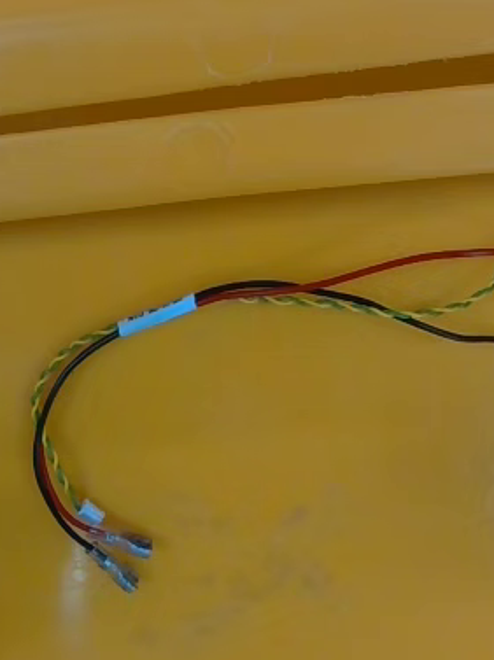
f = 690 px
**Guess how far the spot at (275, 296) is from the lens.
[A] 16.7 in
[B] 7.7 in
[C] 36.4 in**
[B] 7.7 in

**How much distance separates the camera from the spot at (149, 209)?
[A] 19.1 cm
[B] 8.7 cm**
[A] 19.1 cm

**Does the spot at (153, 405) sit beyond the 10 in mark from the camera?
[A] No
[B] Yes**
[A] No

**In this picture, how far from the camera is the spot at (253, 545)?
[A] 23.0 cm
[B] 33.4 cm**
[A] 23.0 cm

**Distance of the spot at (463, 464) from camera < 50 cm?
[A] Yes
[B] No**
[A] Yes

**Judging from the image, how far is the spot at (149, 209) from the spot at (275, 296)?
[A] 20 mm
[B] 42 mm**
[B] 42 mm

